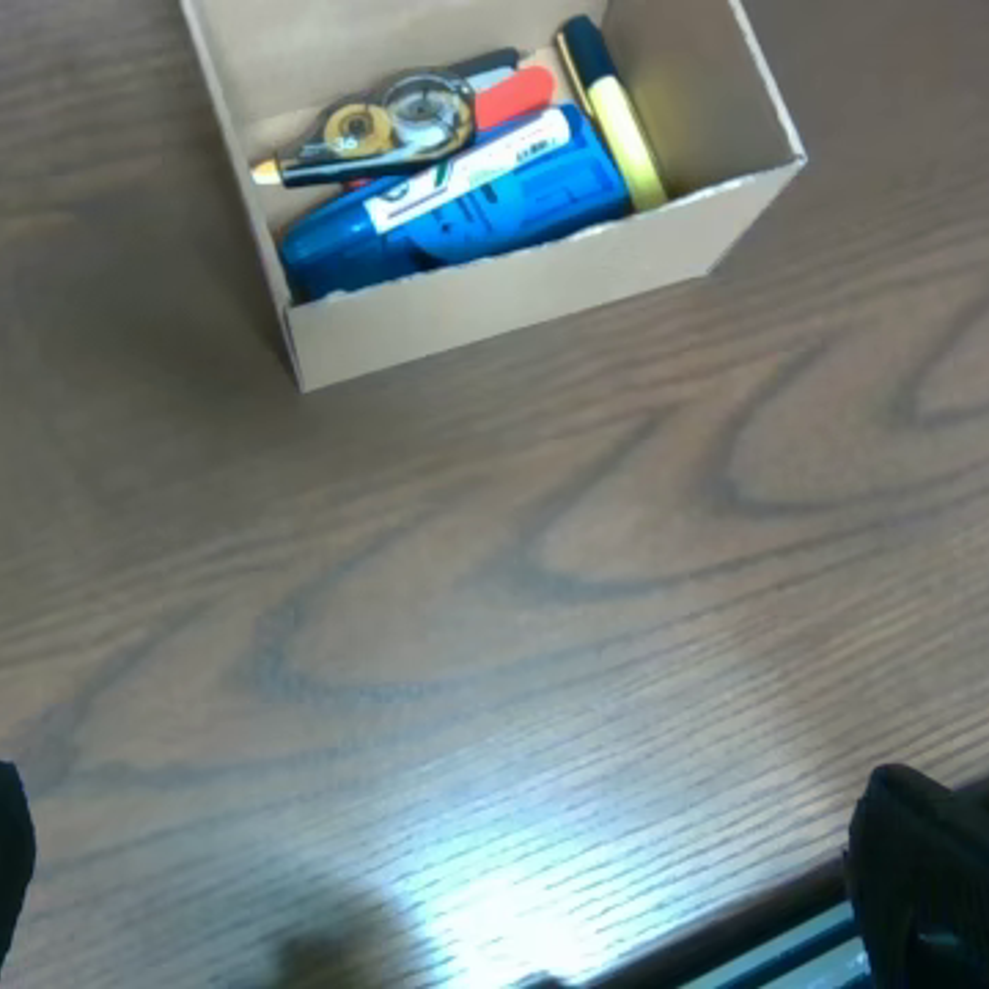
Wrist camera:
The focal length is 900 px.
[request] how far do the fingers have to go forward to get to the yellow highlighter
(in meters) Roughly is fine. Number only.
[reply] 0.37
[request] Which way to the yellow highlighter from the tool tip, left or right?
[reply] right
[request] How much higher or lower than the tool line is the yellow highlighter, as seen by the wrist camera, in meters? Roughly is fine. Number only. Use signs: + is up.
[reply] +0.07
